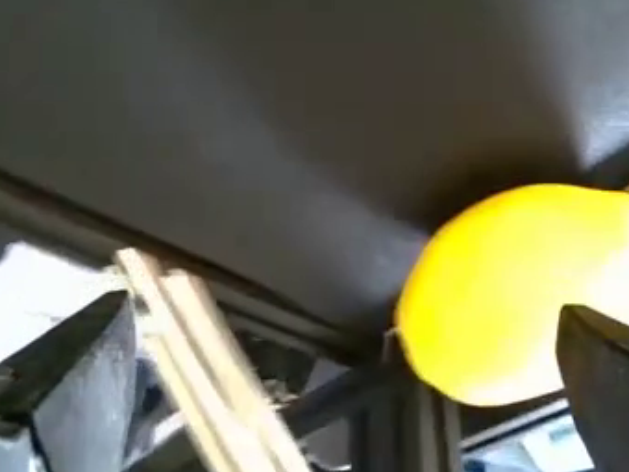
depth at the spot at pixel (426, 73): 14 cm
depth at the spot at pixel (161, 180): 19 cm
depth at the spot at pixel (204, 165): 18 cm
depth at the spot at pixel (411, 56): 14 cm
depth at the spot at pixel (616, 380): 8 cm
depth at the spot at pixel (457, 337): 16 cm
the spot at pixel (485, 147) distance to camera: 16 cm
